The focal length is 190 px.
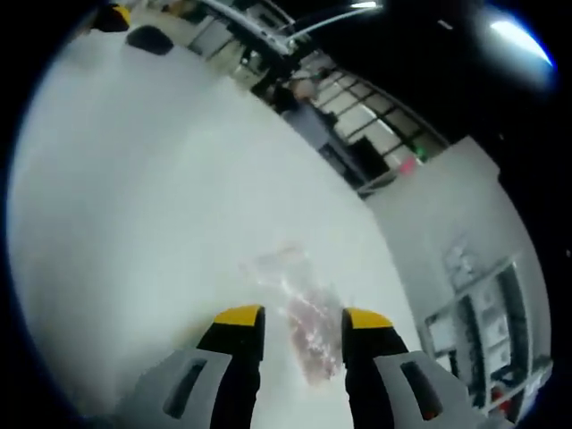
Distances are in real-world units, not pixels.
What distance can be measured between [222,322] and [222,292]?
0.116 ft

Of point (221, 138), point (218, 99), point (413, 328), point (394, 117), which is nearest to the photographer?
point (221, 138)

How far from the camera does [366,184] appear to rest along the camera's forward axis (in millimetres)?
2431

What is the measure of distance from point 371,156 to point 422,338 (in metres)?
2.467

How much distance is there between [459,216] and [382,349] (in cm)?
265.2

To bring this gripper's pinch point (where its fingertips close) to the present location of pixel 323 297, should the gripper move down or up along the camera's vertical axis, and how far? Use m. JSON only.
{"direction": "down", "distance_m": 0.031}

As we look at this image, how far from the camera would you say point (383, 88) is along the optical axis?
332.6cm

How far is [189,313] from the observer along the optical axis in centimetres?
8.5

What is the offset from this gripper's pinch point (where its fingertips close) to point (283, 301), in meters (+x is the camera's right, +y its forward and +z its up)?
(-0.024, 0.023, -0.013)

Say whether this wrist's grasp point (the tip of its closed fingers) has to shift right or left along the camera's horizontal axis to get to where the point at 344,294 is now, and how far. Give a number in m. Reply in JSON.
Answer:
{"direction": "right", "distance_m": 0.053}

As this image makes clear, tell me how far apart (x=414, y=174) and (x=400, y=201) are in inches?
17.31

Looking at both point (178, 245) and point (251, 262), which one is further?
point (251, 262)

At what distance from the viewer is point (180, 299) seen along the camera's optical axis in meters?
0.084

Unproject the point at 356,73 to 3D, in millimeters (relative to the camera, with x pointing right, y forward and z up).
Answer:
(1566, 3817, 4030)

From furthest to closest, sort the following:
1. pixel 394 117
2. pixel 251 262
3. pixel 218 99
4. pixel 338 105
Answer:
pixel 338 105 > pixel 394 117 > pixel 218 99 > pixel 251 262

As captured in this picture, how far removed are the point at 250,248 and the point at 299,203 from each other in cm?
14.0

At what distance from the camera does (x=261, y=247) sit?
165 millimetres

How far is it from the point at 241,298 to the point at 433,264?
2.531 m

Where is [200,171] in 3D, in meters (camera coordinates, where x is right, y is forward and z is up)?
(-0.086, 0.146, 0.044)

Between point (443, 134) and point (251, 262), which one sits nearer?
point (251, 262)

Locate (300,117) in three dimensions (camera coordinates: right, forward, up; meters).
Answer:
(0.025, 2.103, 1.293)

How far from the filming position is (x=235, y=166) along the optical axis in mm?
191

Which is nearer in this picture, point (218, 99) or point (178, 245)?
point (178, 245)

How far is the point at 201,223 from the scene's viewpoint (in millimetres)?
124

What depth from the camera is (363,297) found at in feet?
0.974

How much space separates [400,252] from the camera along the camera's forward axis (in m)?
2.192

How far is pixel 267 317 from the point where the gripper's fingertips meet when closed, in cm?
3.9
